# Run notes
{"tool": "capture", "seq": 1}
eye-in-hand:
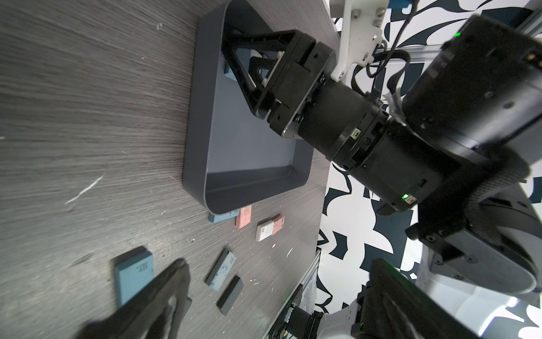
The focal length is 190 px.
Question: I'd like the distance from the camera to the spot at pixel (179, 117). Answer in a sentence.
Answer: I'd say 17.5 cm.

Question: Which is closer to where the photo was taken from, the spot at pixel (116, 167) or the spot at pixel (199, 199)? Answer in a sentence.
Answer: The spot at pixel (116, 167) is nearer.

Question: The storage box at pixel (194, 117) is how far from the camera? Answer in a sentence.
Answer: I'd estimate 17.6 cm.

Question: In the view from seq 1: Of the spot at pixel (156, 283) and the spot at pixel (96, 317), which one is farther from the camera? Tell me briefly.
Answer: The spot at pixel (96, 317), by depth.

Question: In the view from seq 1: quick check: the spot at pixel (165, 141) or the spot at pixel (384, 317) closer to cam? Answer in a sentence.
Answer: The spot at pixel (384, 317) is nearer the lens.

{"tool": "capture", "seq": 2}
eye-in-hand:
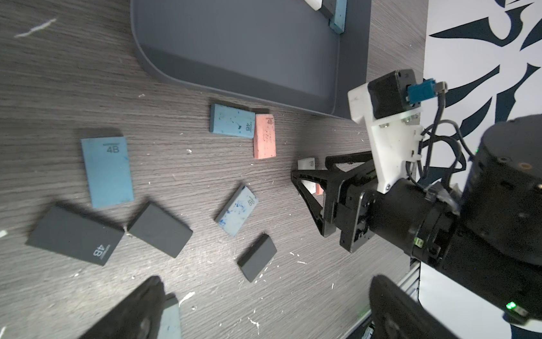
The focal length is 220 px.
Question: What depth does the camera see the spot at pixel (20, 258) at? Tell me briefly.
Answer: 12.5 cm from the camera.

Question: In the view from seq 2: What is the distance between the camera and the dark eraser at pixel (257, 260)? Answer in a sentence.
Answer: I'd say 23.8 cm.

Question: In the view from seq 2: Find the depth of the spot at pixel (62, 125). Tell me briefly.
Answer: 13.2 cm.

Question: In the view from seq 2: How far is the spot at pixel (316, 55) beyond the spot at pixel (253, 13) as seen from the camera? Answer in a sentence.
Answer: The spot at pixel (316, 55) is 6.6 cm farther back.

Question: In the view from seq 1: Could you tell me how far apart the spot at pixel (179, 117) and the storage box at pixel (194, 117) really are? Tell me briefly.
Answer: Roughly 1.3 cm in a straight line.

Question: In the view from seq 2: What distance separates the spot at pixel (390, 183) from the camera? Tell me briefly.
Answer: Roughly 19.1 cm.

